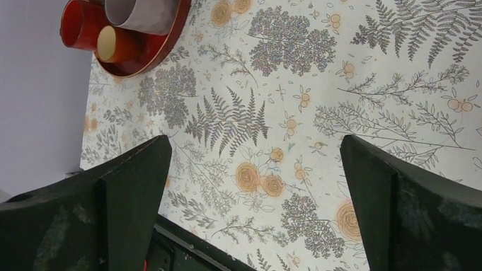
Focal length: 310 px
what's the forward distance to the orange mug at pixel (117, 49) from the fingertips along the gripper's axis
Approximately 31.9 centimetres
How far must the arm move sideways so the gripper is aligned with the orange mug at pixel (117, 49)?
23.5 centimetres left
